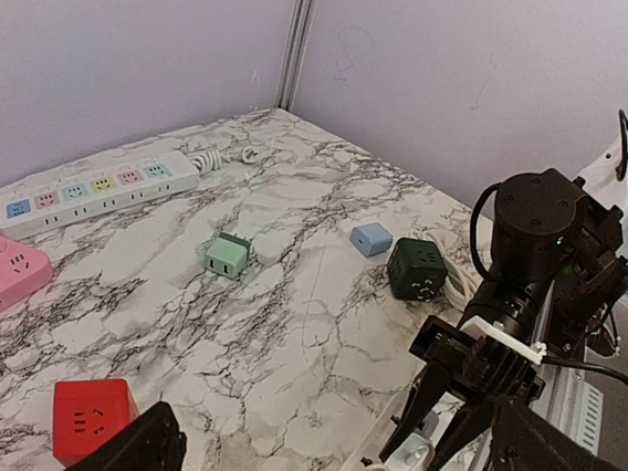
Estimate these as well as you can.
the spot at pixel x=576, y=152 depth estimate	56.1 centimeters.
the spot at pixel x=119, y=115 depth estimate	58.9 centimeters.
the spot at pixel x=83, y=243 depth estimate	40.9 centimeters.
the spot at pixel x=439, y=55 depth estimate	65.4 centimeters.
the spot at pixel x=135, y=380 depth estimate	29.7 centimeters.
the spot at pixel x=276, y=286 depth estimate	43.0 centimeters.
